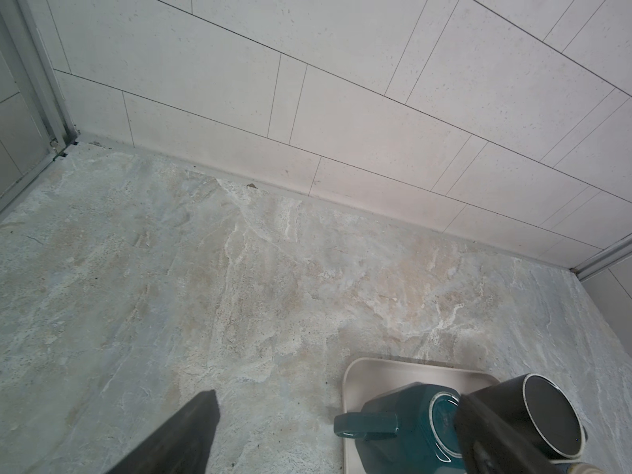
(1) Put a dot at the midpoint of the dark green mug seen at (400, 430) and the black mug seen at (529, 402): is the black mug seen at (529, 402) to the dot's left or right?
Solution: right
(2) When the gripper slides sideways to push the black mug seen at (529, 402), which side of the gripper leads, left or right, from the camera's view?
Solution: right
